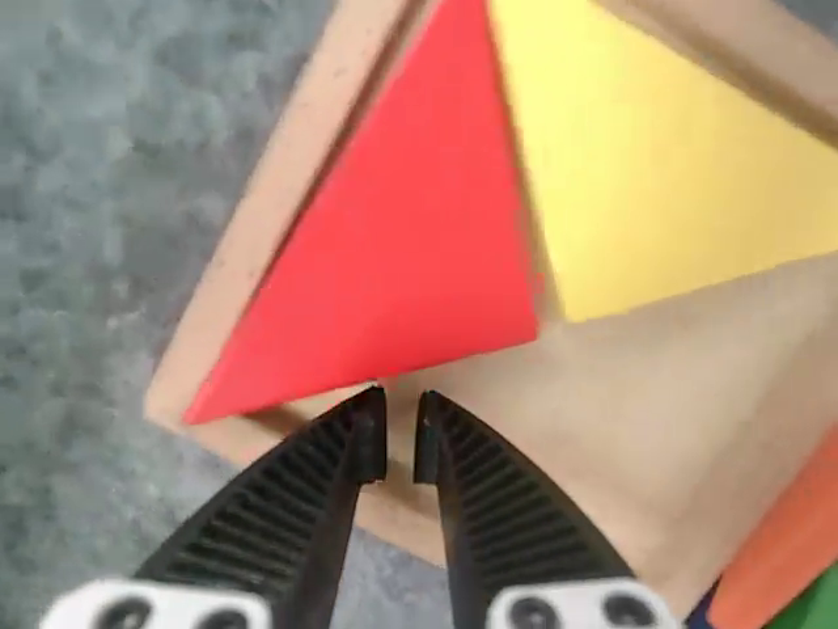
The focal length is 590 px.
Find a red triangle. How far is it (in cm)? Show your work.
Position in the image: (400, 274)
Edges: (315, 198), (534, 336)
Apparent span = √((534 − 315)² + (336 − 198)²) = 259 px
Physical span ≈ 4.9 cm
Distance = focal length × physical span ÷ apparent span = 590 × 4.9 ÷ 259 = 11.2 cm
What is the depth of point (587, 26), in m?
0.101
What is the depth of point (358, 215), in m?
0.110
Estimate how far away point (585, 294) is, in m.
0.110
